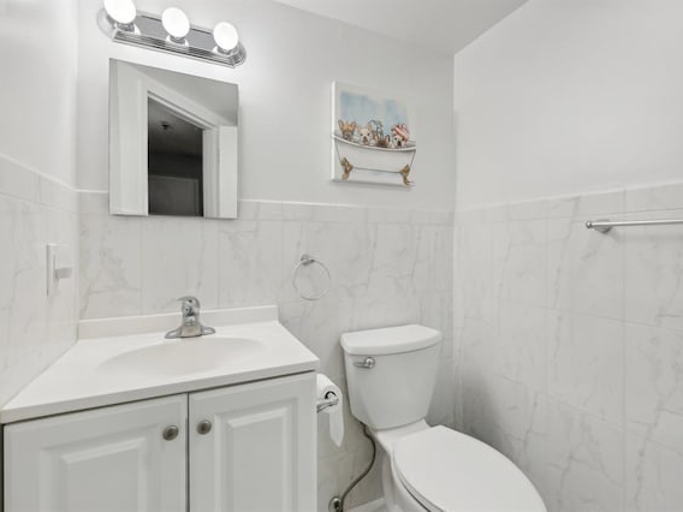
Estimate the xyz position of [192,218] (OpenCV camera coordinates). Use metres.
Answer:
(-0.55, -0.14, 1.32)

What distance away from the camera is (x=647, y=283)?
3.51 feet

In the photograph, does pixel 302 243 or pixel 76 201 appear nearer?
pixel 76 201

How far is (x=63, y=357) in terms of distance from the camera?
3.32ft

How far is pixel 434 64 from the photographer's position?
1796 millimetres

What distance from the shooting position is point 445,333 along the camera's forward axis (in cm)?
181

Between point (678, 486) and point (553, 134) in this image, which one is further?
point (553, 134)

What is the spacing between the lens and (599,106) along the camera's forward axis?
1.21 meters

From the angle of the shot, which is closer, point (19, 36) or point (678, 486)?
point (19, 36)

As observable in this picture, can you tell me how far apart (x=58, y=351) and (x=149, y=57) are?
103 cm

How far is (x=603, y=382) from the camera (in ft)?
3.90

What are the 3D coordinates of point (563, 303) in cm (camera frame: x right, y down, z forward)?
(84, 18, 131)

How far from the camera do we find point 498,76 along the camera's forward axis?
160 centimetres

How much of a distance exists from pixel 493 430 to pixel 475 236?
913 mm

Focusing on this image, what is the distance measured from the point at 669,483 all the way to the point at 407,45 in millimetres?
1965

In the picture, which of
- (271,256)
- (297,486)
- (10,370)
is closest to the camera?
(10,370)

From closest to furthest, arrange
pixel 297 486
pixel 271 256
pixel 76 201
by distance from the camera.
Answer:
pixel 297 486 → pixel 76 201 → pixel 271 256

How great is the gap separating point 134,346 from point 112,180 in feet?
1.86

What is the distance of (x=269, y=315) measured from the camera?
4.68 feet

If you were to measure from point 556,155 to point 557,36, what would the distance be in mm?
464

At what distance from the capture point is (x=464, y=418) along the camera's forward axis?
5.83 feet

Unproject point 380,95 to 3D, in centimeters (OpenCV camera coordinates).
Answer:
(18, -75, 164)

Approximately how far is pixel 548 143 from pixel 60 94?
1.67m
